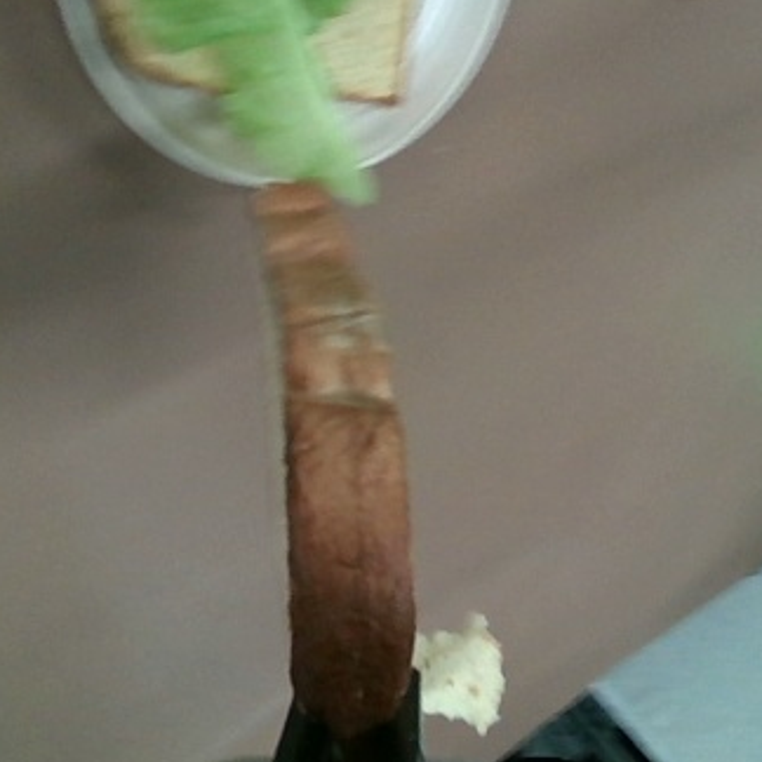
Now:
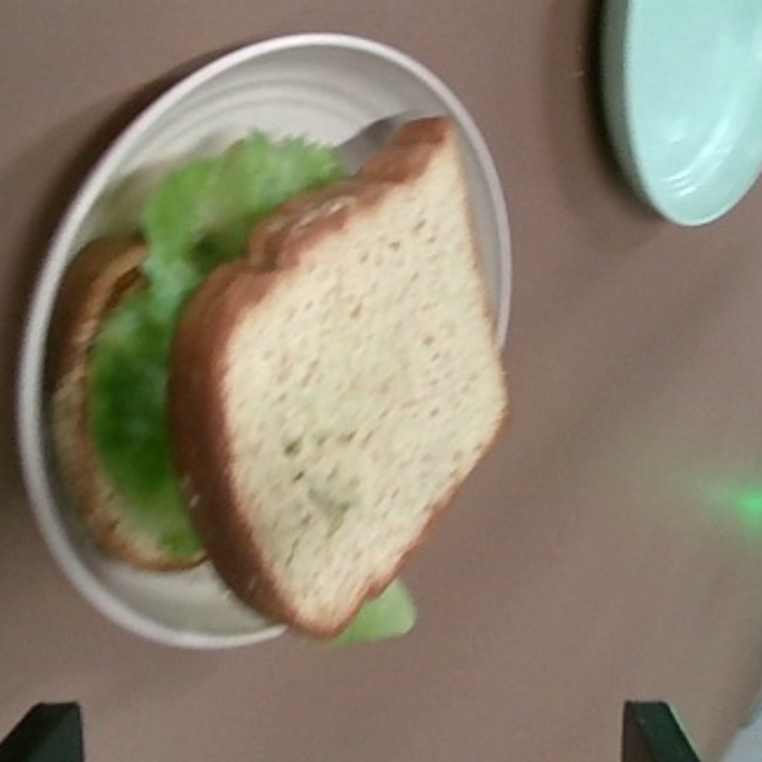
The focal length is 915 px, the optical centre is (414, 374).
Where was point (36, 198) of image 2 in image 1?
out of view
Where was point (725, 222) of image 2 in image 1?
out of view
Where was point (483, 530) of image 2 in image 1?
[474, 216]
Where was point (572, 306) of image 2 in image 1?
[601, 32]
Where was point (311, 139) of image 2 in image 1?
out of view
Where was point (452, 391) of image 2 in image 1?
out of view
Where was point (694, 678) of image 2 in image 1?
[700, 492]
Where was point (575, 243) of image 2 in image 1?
out of view
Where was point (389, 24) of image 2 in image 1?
out of view
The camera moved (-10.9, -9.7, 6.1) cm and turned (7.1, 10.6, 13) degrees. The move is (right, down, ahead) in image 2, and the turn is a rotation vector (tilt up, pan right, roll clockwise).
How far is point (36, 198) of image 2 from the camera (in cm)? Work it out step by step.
In image 1: out of view, so can't triangulate
Depth ≈ 24.1 cm
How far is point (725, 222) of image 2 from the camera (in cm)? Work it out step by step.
In image 1: out of view, so can't triangulate
Depth ≈ 57.9 cm
